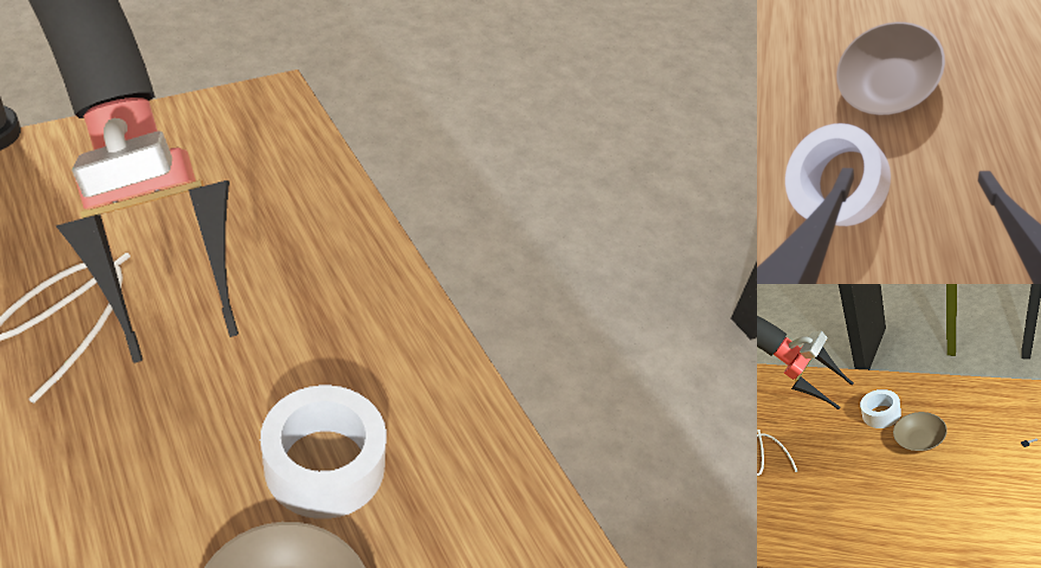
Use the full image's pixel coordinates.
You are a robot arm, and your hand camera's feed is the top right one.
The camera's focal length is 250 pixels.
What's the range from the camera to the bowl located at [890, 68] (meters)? 0.368 m
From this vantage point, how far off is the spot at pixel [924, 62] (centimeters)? 35.3 cm
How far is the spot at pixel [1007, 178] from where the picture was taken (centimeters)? 28.9 cm
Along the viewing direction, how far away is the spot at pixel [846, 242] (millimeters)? 296 mm
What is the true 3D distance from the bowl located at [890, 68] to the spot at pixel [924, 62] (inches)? 2.0 in
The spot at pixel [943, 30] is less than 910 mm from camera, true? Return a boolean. true
